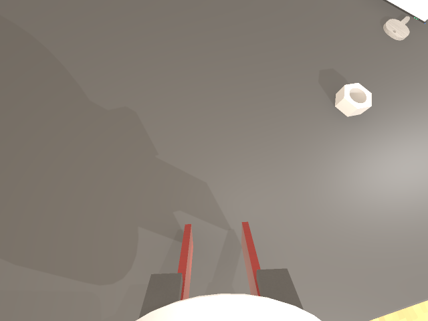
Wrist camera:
<question>Not the pixel distance, the real one: how far is pixel (120,149) from the key at (396,29)? No need to be exact. Reply in plain English.</question>
<answer>Approximately 33 cm.</answer>
<question>Give me the range from the camera to the nut at (357,96). No need to be exact. Reply in plain English.</question>
<answer>The camera is 22 cm from the nut at (357,96).</answer>
<question>Which of the key at (396,29) and pixel (242,75) is the camera farther from? Reply in plain English.</question>
<answer>It's the key at (396,29).</answer>
<question>If I'm looking through this camera, how far away is pixel (155,192)? No need to be exact. Reply in plain English.</question>
<answer>17 cm, roughly.</answer>
<question>How far apart, point to point, are pixel (37,38) and pixel (207,12)? No need to be exact. Reply in plain English.</question>
<answer>Approximately 16 cm.</answer>
<question>Let me know the depth of pixel (79,27). No need to be exact. Reply in plain English.</question>
<answer>Estimated at 21 cm.</answer>
<question>Depth of pixel (358,213) from the viewer? No need to be exact. Reply in plain English.</question>
<answer>About 18 cm.</answer>
